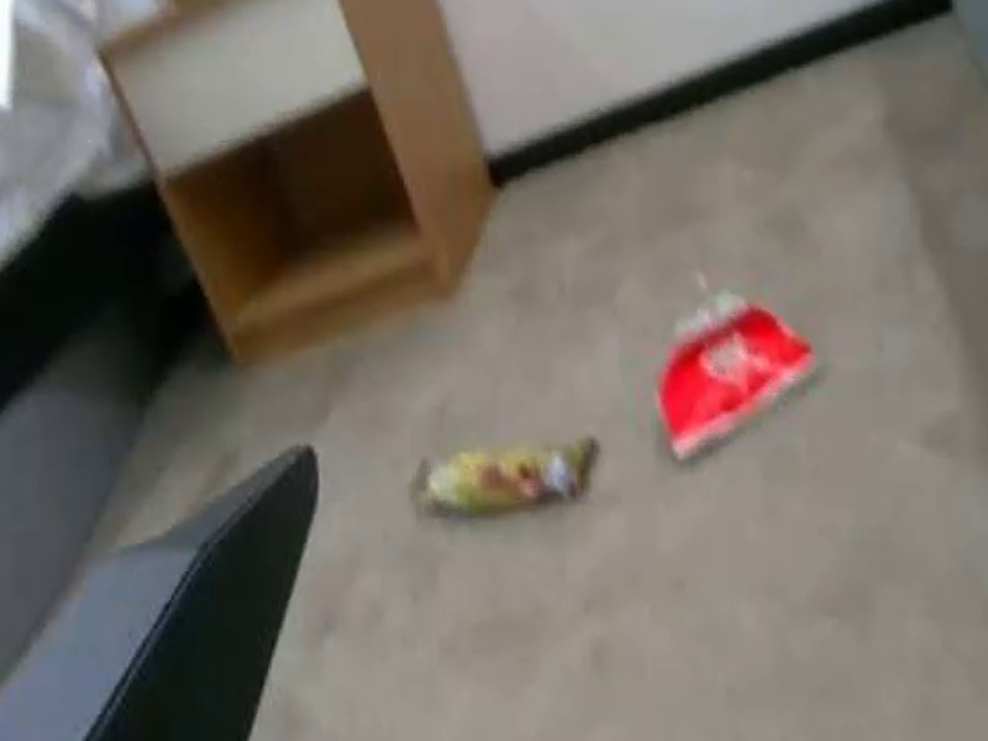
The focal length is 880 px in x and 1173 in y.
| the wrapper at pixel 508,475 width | 2.6 inches |
